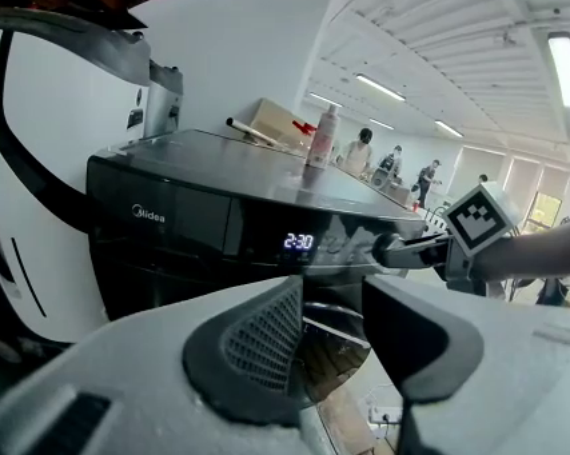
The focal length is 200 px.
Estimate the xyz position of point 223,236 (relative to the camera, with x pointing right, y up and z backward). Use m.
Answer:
(-0.079, -0.013, -0.270)

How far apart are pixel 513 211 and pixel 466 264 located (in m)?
0.09

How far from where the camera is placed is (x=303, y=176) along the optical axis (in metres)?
0.45

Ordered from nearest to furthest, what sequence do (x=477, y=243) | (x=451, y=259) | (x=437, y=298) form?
(x=437, y=298), (x=477, y=243), (x=451, y=259)

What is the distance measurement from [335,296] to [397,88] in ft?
15.46

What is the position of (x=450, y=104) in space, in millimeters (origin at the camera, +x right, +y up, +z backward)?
(3303, 2408, -2674)

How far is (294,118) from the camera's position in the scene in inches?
56.49

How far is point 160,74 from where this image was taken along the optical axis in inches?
31.87

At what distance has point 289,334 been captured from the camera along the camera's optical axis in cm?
11.3

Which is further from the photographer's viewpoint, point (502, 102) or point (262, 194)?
point (502, 102)

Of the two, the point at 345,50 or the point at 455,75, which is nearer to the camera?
the point at 455,75

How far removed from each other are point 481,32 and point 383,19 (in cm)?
117.5

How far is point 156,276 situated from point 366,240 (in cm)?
32.4

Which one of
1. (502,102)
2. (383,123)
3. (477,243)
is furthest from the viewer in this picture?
(383,123)

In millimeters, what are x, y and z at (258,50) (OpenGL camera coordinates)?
(-282, 1312, -1191)

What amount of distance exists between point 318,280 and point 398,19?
9.348 ft

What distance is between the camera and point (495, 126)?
2434mm

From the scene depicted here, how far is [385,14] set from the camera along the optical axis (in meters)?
1.28

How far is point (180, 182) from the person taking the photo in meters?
0.24

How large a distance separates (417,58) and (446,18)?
3.381ft

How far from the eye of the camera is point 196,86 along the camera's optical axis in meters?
1.25

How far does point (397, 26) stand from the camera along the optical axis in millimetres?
1391

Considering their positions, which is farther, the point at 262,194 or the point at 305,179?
the point at 305,179
